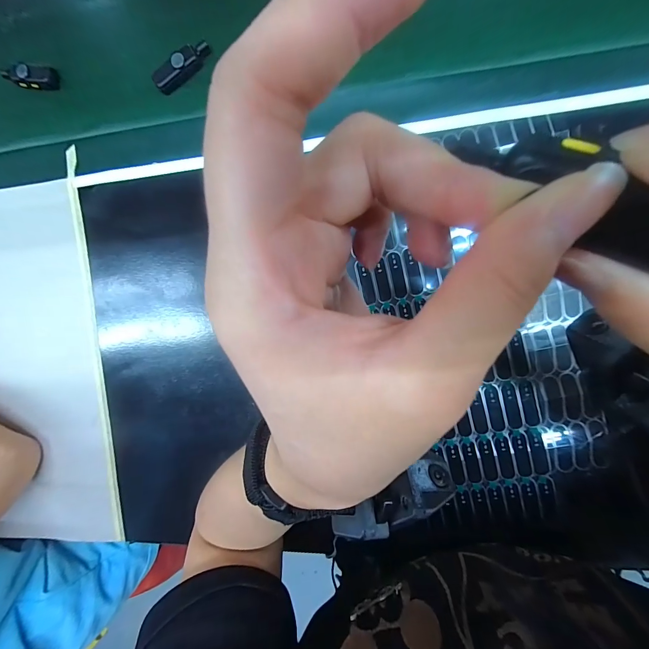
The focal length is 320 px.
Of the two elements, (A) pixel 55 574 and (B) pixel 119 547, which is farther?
(B) pixel 119 547

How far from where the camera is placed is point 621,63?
0.782 feet

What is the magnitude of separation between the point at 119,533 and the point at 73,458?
0.09 m

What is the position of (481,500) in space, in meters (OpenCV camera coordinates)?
(0.133, 0.149, 0.268)

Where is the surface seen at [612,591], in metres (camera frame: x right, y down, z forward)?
(0.160, 0.148, 0.175)

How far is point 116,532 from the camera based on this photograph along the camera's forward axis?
326 mm

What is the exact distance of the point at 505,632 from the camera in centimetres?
16.9

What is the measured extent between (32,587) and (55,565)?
2.7cm

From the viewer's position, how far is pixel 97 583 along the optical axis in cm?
44.9

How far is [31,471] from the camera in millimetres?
323

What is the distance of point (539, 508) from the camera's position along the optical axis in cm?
26.2

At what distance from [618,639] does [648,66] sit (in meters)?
0.36

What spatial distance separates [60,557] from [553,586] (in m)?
0.57

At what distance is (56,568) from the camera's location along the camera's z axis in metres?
0.42

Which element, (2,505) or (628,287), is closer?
(628,287)

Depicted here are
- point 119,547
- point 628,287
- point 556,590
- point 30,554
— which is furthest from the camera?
point 119,547

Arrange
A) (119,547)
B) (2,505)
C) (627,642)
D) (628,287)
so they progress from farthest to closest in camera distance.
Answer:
(119,547), (2,505), (627,642), (628,287)

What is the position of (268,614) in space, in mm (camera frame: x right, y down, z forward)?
(-33, 172, 188)

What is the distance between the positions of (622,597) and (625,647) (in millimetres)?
37

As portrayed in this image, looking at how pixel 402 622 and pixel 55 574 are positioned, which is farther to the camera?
pixel 55 574

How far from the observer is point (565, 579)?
19.6cm

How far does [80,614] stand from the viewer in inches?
16.87

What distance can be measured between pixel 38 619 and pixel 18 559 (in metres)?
0.09
